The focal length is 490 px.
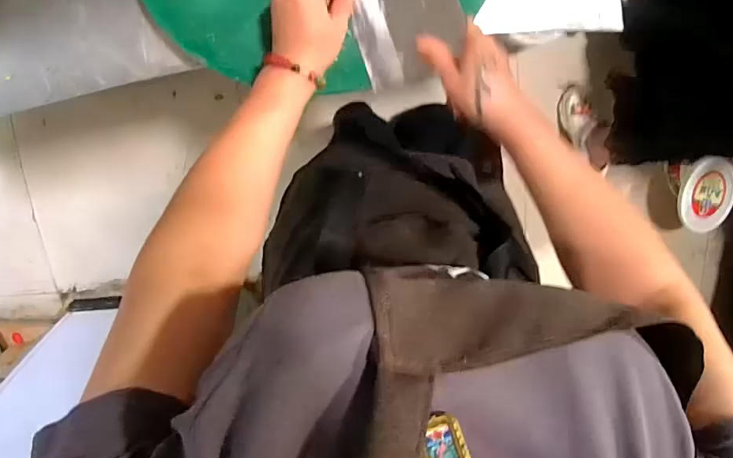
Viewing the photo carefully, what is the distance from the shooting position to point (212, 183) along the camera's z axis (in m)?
0.345

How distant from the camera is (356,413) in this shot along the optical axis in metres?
0.189

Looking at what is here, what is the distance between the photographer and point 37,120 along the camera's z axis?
49.76 inches

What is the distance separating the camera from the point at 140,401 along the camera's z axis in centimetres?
20.6

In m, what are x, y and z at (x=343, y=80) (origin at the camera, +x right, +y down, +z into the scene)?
(-0.021, -0.150, 0.475)

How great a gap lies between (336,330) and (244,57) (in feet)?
1.210

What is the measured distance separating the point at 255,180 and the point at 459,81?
0.657ft

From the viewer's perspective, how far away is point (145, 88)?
1.296 meters

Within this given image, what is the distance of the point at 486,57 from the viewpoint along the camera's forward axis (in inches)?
16.10

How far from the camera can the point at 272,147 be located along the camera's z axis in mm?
395

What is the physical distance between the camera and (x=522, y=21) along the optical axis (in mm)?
522

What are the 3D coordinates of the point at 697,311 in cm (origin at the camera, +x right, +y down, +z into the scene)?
(23.9, 6.1, 28.7)

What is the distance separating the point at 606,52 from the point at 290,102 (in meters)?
1.143

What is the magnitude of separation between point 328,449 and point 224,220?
218 mm

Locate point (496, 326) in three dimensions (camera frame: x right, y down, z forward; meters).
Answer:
(0.059, 0.044, 0.212)

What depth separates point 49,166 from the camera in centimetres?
135.8
